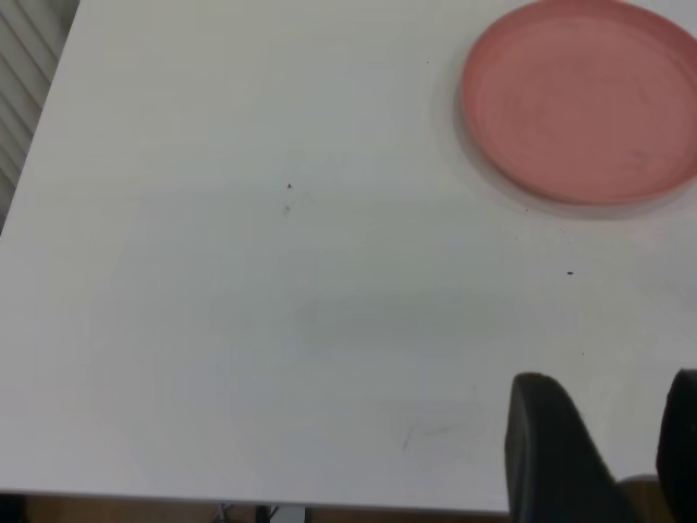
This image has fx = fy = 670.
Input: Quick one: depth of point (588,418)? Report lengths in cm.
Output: 41.9 centimeters.
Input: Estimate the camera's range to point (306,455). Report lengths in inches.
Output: 16.4 inches.
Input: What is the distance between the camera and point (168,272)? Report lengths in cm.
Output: 47.7 centimeters.
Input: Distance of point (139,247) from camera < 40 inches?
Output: Yep.
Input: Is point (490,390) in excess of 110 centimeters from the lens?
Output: Nope.
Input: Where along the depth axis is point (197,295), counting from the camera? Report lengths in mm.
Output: 468 millimeters.
